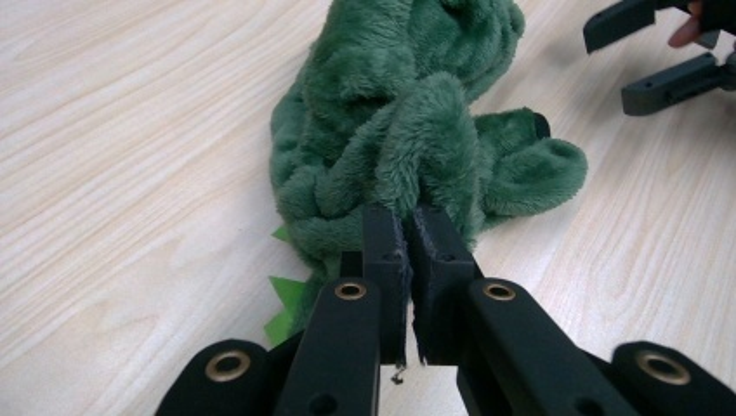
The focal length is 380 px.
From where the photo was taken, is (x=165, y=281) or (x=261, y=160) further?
(x=261, y=160)

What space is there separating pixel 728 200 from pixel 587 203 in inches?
3.88

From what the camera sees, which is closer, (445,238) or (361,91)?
(445,238)

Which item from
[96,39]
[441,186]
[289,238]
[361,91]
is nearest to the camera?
[441,186]

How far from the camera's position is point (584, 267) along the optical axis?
0.662ft

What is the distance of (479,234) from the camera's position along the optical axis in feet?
0.665

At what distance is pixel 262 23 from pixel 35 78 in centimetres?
14.0

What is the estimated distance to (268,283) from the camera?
0.582ft

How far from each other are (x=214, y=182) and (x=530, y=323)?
17.7cm

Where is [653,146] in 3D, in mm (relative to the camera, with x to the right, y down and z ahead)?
(193, -42, 252)

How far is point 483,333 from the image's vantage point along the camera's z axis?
65mm

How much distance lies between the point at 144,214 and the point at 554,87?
0.274 meters

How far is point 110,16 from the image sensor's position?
0.250 metres

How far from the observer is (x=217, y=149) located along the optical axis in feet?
0.686

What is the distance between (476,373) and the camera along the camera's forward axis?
0.072 metres

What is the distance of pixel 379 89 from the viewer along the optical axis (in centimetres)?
15.5

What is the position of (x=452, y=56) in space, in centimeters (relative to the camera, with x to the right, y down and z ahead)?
(4.0, -7.2, 17.8)

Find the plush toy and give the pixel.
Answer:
(408,111)
